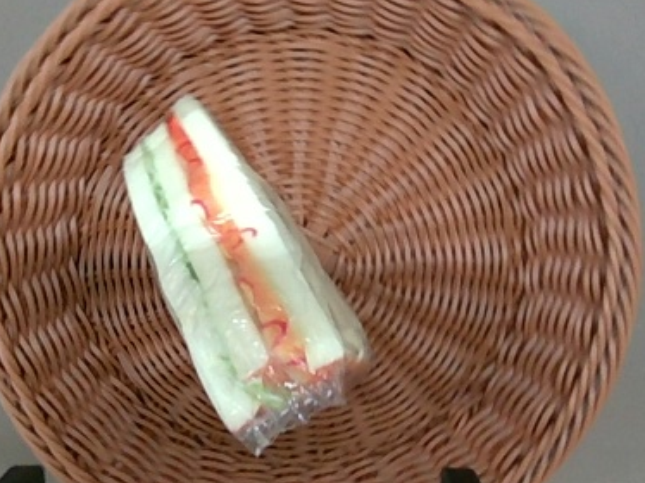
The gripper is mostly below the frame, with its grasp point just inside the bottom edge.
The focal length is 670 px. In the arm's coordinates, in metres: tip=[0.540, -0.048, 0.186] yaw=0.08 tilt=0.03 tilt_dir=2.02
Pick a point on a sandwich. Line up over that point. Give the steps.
Sandwich: pixel (233, 264)
Where the gripper would land: (261, 402)
Gap right in the picture ≈ -0.011 m
Gap up in the picture ≈ 0.041 m
Picture right, in the arm's axes = (cos(yaw), sin(yaw)) = (cos(0.08), sin(0.08)) = (0.997, 0.080)
Picture up, in the arm's axes = (-sin(yaw), cos(yaw)) = (-0.080, 0.997)
Move = gap right × picture right + gap up × picture up = -0.011 × (0.997, 0.080) + 0.041 × (-0.080, 0.997) = (-0.014, 0.040) m
Goal = tip + move = (0.540, -0.048) + (-0.014, 0.040) = (0.526, -0.008) m
Length of the move = √((-0.014)² + 0.040²) = 0.042 m
Already lined up (within 0.02 m)? 0.042 ≥ 0.02, so no
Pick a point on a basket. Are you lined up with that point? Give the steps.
Basket: pixel (502, 187)
Where the gripper would land: (261, 402)
Gap right in the picture ≈ 0.111 m
Gap up in the picture ≈ 0.066 m
Picture right, in the arm's axes = (cos(yaw), sin(yaw)) = (cos(0.08), sin(0.08)) = (0.997, 0.080)
Picture up, in the arm's axes = (-sin(yaw), cos(yaw)) = (-0.080, 0.997)
Move = gap right × picture right + gap up × picture up = 0.111 × (0.997, 0.080) + 0.066 × (-0.080, 0.997) = (0.105, 0.075) m
Goal = tip + move = (0.540, -0.048) + (0.105, 0.075) = (0.645, 0.027) m
Length of the move = √(0.105² + 0.075²) = 0.129 m
Lined up (within 0.02 m)? 0.129 ≥ 0.02, so no
